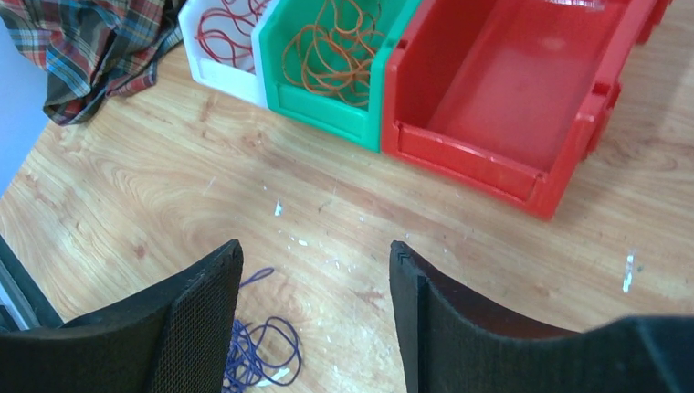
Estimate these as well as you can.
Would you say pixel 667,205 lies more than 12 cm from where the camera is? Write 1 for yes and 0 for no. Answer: 1
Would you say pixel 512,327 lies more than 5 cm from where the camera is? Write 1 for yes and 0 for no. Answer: 1
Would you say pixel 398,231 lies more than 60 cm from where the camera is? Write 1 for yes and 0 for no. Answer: 0
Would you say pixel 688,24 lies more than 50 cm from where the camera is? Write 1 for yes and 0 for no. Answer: 0
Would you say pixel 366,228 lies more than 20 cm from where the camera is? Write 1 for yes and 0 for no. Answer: 1
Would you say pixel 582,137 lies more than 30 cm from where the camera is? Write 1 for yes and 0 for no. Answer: 0
